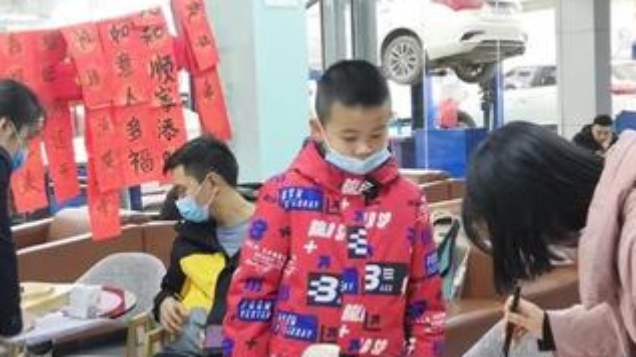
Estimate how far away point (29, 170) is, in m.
4.78
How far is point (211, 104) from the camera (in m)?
4.88
